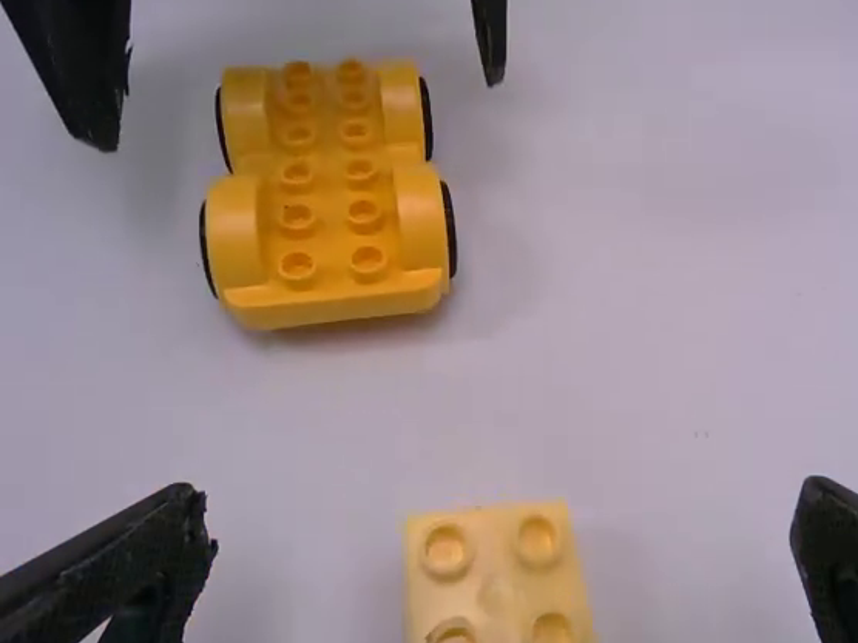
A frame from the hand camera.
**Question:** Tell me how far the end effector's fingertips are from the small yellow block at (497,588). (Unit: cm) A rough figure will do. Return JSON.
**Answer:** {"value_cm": 2}

